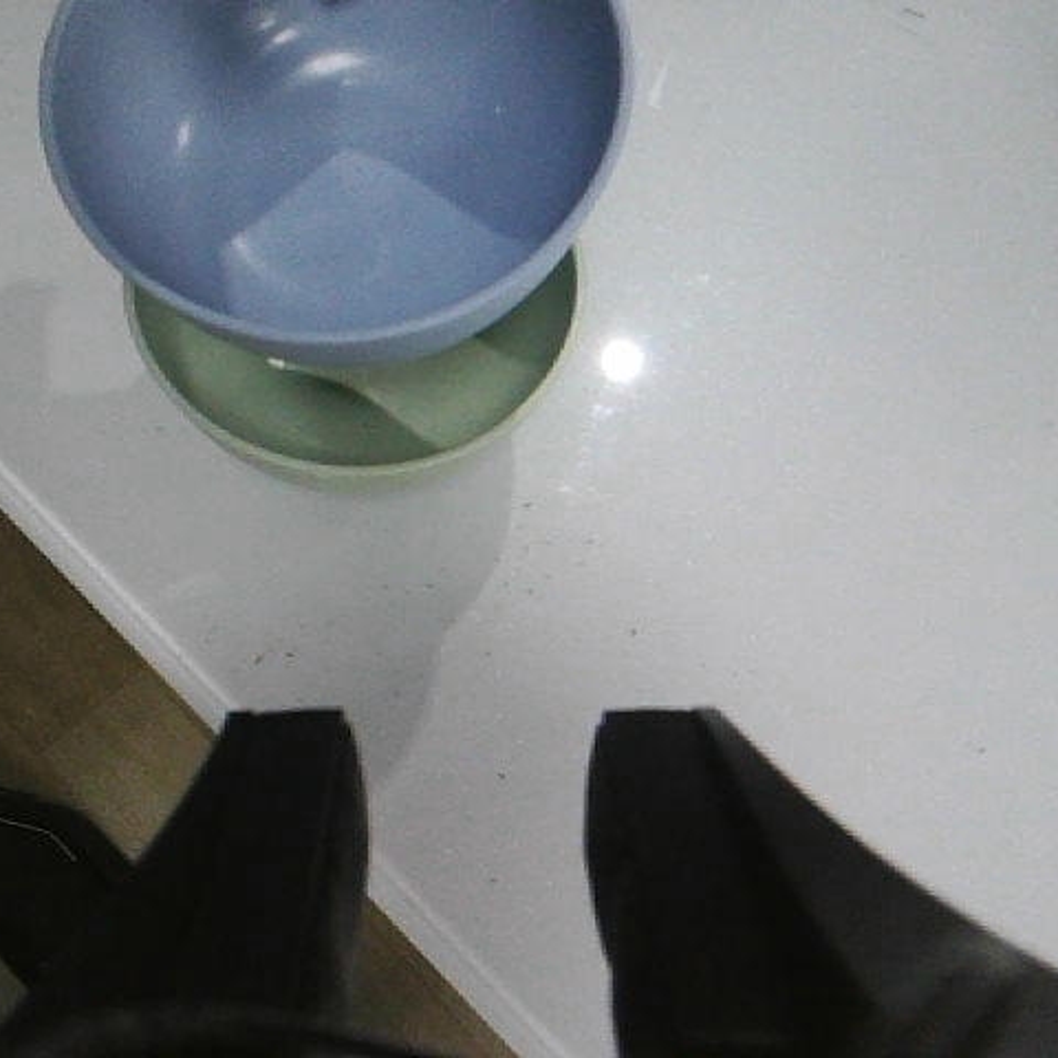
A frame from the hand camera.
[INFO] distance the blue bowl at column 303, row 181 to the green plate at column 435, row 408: 8.2 cm.
